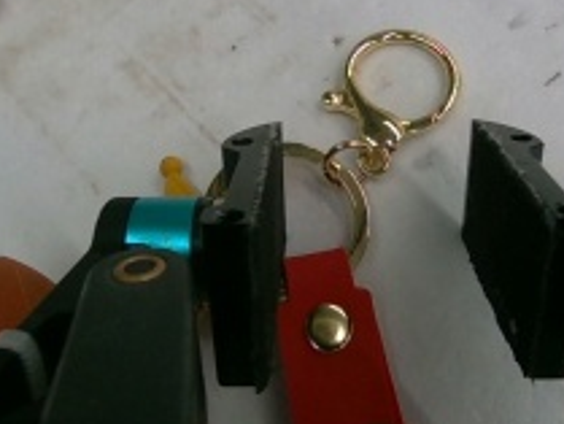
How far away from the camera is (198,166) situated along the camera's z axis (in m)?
0.115

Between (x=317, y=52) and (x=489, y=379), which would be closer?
(x=489, y=379)

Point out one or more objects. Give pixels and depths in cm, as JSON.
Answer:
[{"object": "red key strap", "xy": [352, 387], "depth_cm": 9.3}]

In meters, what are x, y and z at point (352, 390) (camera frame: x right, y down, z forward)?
(0.011, 0.028, 0.093)

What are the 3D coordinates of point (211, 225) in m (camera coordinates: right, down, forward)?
(-0.008, 0.002, 0.070)

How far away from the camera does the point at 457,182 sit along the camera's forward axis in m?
0.109

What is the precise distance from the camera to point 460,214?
0.351 feet

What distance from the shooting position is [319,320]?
0.317ft

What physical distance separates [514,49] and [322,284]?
0.064 meters

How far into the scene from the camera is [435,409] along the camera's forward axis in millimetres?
97

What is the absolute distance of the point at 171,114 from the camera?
4.67 inches

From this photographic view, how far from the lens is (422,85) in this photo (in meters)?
0.116

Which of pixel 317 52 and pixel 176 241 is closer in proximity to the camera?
pixel 176 241

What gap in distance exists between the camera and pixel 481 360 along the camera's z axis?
0.098 m

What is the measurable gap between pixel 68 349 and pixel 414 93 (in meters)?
0.083

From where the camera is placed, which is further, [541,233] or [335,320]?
[335,320]

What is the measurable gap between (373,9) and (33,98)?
0.072 meters

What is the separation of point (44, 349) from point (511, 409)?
7.3 cm
